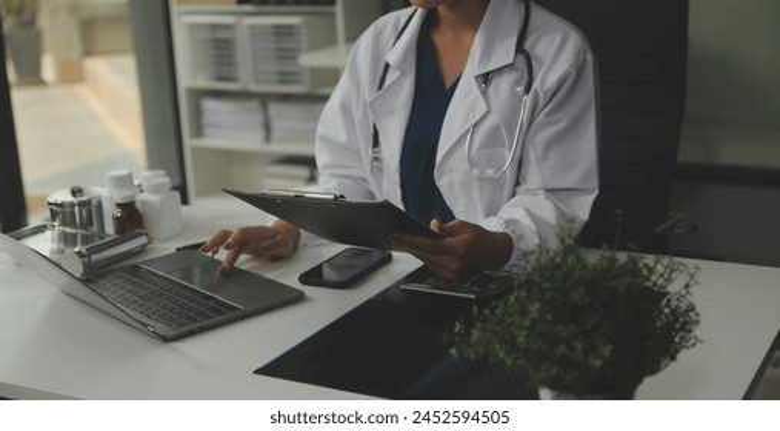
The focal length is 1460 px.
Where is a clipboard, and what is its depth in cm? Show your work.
Position in the image: (339, 217)
Edges: (223, 190), (440, 236)
Span in the image = √((440 − 223)² + (236 − 190)²) = 222 px
Real span ≈ 28.5 cm
Depth = focal length × real span ÷ span in the image = 1460 × 28.5 ÷ 222 = 187.4 cm
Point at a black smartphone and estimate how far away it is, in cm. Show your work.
Position in the image: (345, 268)
Edges: (300, 282), (391, 253)
Span in the image = √((391 − 300)² + (282 − 253)²) = 96 px
Real span ≈ 13.4 cm
Depth = focal length × real span ÷ span in the image = 1460 × 13.4 ÷ 96 = 203.8 cm
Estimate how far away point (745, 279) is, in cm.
200.8
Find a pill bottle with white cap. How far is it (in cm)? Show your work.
Position in the image: (160, 208)
Edges: (153, 177), (166, 237)
Span in the image = √((166 − 153)² + (237 − 177)²) = 61 px
Real span ≈ 9.4 cm
Depth = focal length × real span ÷ span in the image = 1460 × 9.4 ÷ 61 = 225.0 cm
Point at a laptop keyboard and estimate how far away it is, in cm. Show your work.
Position in the image: (160, 297)
Edges: (93, 280), (239, 308)
Span in the image = √((239 − 93)² + (308 − 280)²) = 149 px
Real span ≈ 19.8 cm
Depth = focal length × real span ÷ span in the image = 1460 × 19.8 ÷ 149 = 194.0 cm
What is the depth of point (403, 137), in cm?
225.3
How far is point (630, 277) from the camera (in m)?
1.46
